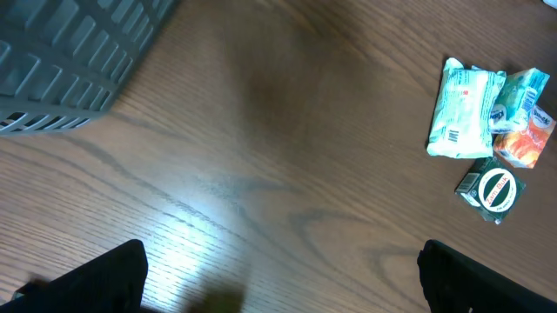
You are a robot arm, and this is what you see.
How far away from the viewer does the orange packet at pixel <526, 149> sit? around 14.0 inches
can u tell if the orange packet at pixel <526, 149> is left or right of gripper right
